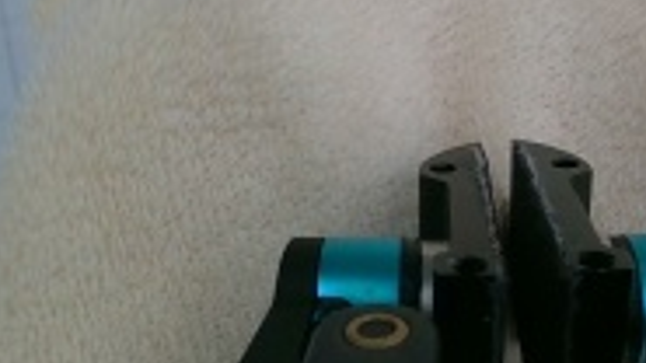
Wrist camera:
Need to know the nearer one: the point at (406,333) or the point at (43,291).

the point at (406,333)

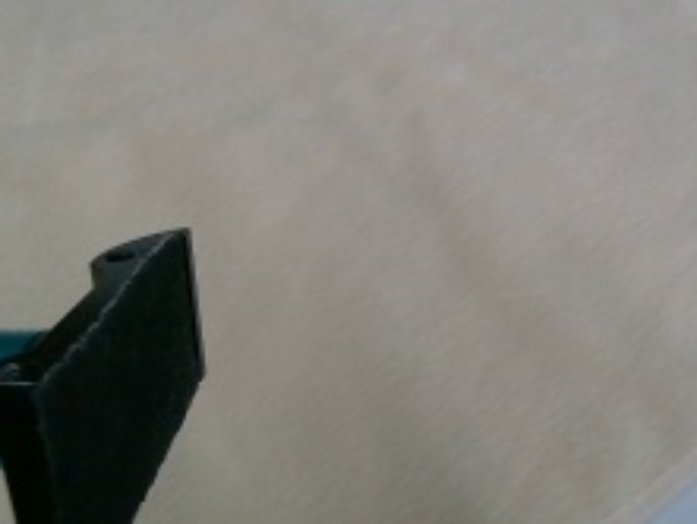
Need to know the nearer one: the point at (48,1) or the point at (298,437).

the point at (298,437)

